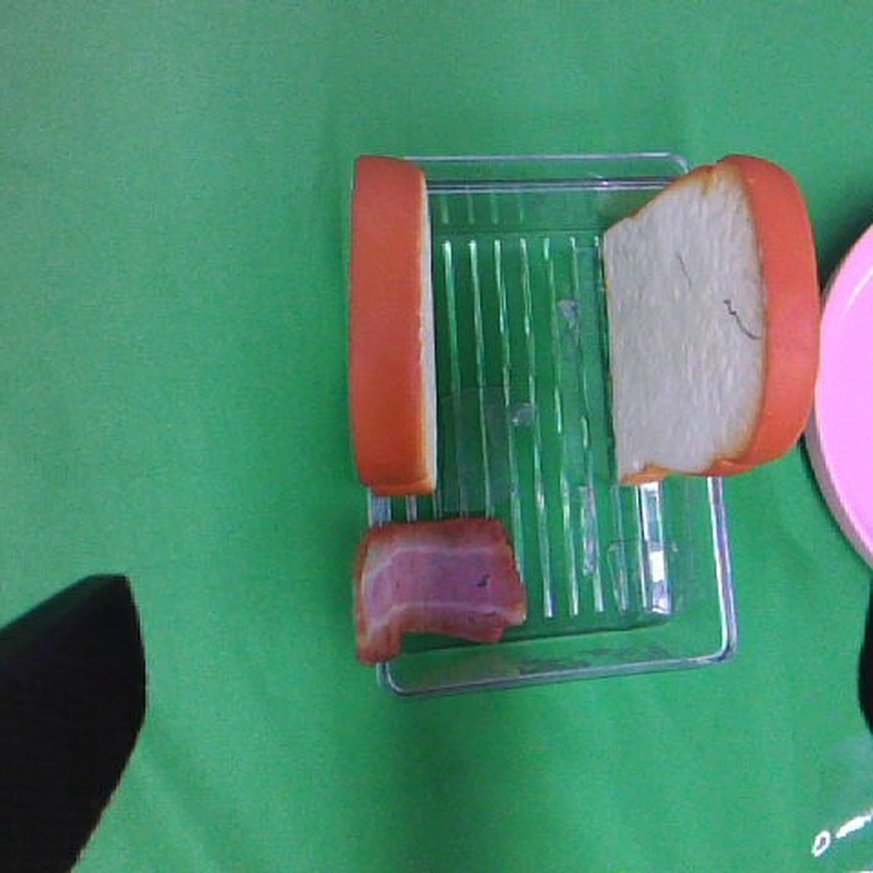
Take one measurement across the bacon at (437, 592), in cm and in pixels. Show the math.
Physical size ~ 4.4 cm
Edges: (432, 522), (441, 631)
Size in pixels = sqrt((441 - 432)**2 + (631 - 522)**2) = 109 px
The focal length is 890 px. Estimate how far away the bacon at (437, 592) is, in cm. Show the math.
Depth = focal length * physical size / size in pixels = 890 * 4.4 / 109 = 35.9 cm
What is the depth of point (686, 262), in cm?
30.7
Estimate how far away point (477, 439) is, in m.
0.376
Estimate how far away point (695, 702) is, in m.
0.381
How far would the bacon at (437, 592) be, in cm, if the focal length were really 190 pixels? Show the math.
Depth = focal length * physical size / size in pixels = 190 * 4.4 / 109 = 7.7 cm
